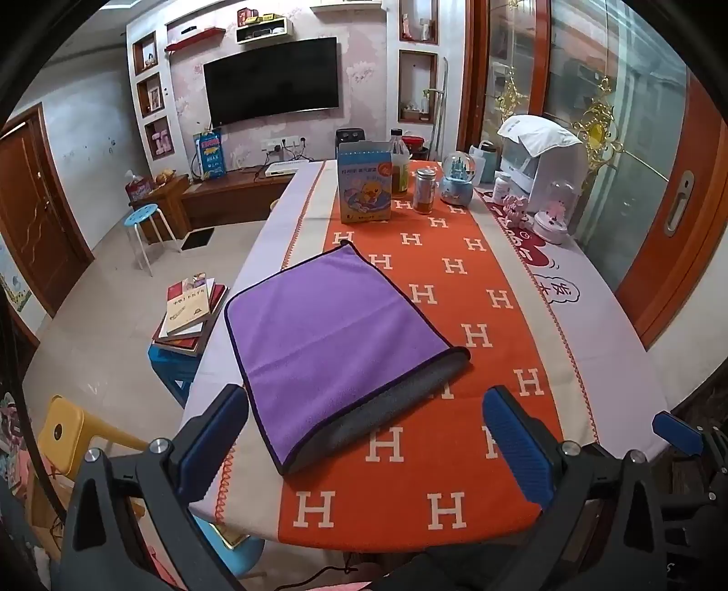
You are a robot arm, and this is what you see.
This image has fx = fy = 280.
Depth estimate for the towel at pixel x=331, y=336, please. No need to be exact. 41 cm.
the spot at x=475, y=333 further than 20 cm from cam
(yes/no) Yes.
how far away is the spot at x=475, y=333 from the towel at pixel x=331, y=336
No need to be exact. 23 cm.
